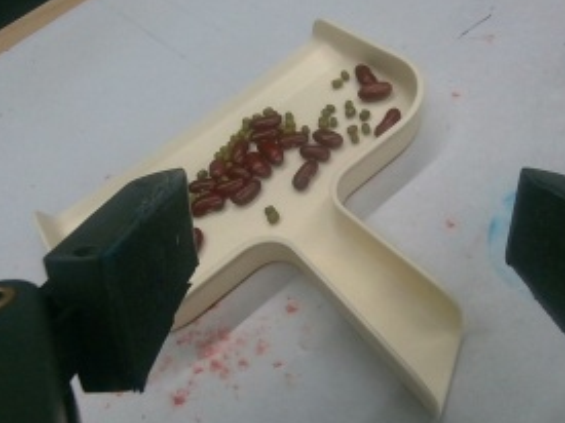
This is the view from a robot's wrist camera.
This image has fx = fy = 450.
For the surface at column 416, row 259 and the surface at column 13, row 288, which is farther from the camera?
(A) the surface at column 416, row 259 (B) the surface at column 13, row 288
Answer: A
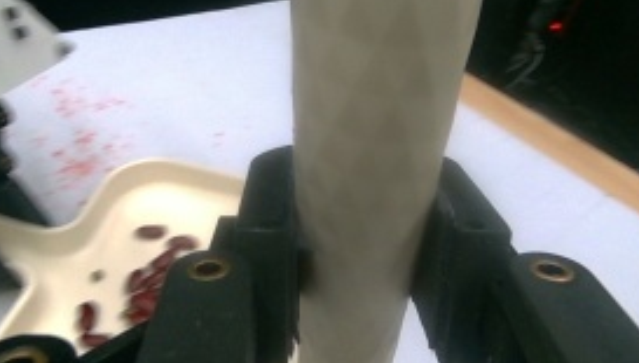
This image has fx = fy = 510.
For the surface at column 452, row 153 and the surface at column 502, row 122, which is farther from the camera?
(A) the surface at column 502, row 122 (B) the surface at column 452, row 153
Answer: A
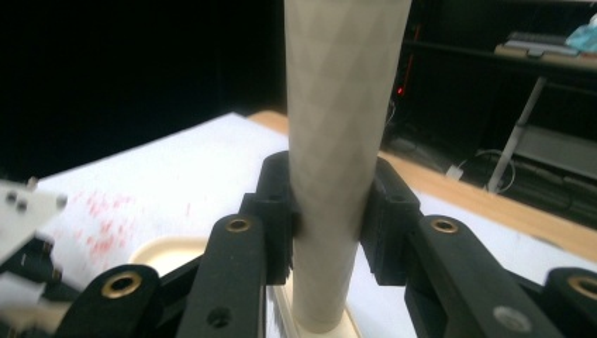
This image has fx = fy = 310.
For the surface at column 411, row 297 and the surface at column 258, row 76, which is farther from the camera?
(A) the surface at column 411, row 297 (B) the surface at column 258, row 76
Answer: B
